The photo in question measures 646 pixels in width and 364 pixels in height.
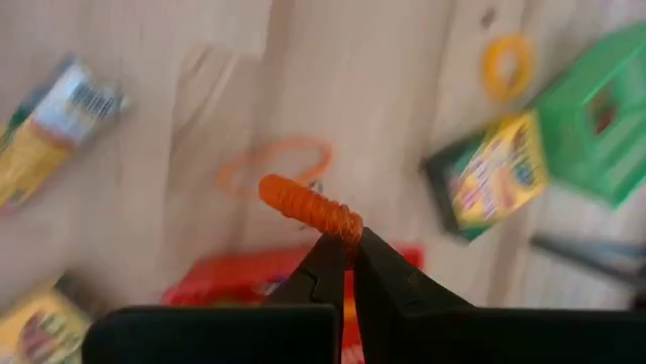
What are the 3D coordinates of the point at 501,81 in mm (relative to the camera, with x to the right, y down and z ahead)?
(154, -88, 279)

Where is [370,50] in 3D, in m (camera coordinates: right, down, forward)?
(0.035, -0.095, 0.231)

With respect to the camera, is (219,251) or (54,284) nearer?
(54,284)

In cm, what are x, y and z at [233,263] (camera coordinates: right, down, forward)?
(-5.7, 5.2, 21.5)

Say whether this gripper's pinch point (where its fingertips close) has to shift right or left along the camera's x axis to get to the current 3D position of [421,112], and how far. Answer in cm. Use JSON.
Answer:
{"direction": "right", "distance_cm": 6.8}

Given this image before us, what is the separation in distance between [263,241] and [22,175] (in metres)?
0.132

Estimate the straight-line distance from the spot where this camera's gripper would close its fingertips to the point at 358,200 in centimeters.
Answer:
14.1

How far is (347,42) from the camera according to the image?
0.734ft

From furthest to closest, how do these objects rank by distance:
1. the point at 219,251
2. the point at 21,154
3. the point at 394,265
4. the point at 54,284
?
the point at 219,251
the point at 54,284
the point at 21,154
the point at 394,265

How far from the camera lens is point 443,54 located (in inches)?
9.98

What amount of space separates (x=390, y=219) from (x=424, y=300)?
0.205 m

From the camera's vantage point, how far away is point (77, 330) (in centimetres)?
17.1

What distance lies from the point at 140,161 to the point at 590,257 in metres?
0.462

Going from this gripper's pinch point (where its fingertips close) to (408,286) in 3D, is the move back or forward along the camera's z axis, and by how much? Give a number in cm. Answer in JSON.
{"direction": "back", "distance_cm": 4.2}

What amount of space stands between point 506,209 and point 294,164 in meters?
0.181

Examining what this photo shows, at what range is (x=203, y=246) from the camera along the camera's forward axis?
0.697 ft

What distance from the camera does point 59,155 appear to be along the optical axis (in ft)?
0.510

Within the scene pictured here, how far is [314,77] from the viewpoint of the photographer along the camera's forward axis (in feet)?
0.721

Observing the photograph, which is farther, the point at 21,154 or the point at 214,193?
the point at 214,193

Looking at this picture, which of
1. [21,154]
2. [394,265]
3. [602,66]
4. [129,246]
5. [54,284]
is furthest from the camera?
[602,66]

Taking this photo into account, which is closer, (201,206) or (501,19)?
(201,206)

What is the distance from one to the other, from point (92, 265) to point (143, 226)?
1.40 inches

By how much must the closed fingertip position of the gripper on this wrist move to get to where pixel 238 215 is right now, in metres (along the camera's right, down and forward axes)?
(-0.065, 0.002, 0.109)

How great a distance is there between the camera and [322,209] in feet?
0.346

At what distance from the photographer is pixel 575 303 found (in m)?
0.381

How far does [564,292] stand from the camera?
1.210 ft

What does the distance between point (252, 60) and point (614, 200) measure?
30.6cm
